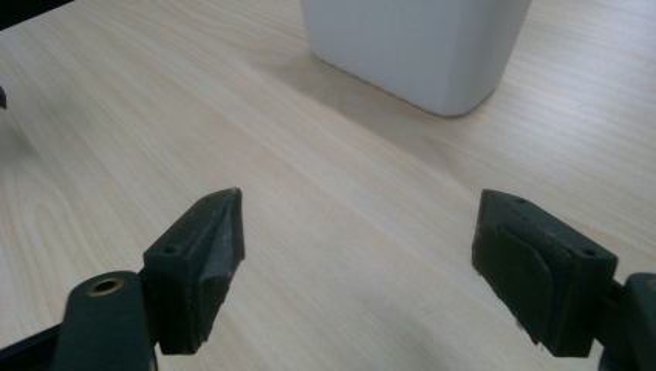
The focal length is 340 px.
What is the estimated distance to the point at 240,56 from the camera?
28.5cm

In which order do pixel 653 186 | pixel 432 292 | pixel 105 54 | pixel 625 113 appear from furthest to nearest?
pixel 105 54
pixel 625 113
pixel 653 186
pixel 432 292

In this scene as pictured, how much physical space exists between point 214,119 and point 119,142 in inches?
2.68

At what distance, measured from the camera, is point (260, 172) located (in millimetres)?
208

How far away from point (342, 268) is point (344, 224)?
0.96 inches

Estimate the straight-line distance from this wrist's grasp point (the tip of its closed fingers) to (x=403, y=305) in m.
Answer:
0.07

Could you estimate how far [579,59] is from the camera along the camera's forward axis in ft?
0.79

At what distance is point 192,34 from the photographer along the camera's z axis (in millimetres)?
314

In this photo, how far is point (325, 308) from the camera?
15.6cm

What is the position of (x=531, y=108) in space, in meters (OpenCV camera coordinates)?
(0.133, -0.050, 0.217)

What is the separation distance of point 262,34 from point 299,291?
0.24 metres

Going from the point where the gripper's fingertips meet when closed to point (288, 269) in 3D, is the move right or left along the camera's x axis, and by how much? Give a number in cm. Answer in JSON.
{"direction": "left", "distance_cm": 2.8}

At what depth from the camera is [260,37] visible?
299mm

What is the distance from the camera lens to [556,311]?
0.227ft

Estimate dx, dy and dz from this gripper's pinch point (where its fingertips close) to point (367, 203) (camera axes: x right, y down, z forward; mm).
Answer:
(13, 3, 75)

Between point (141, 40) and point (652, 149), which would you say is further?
point (141, 40)

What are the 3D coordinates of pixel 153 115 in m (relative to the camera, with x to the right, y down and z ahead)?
(-0.130, -0.053, 0.250)

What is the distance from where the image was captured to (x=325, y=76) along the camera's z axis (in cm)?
25.8

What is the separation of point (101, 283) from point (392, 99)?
0.21 metres

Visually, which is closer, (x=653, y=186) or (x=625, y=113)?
(x=653, y=186)

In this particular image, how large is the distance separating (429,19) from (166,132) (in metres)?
0.19

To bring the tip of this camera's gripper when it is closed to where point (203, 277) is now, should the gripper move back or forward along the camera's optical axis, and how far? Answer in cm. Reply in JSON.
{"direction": "back", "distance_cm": 4.0}

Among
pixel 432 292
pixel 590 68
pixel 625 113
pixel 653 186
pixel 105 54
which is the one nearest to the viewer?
pixel 432 292

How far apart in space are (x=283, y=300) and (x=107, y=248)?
4.24 inches

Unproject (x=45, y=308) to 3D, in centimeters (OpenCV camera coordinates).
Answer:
(-14.3, 6.3, 17.0)

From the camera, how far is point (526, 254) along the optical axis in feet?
0.25
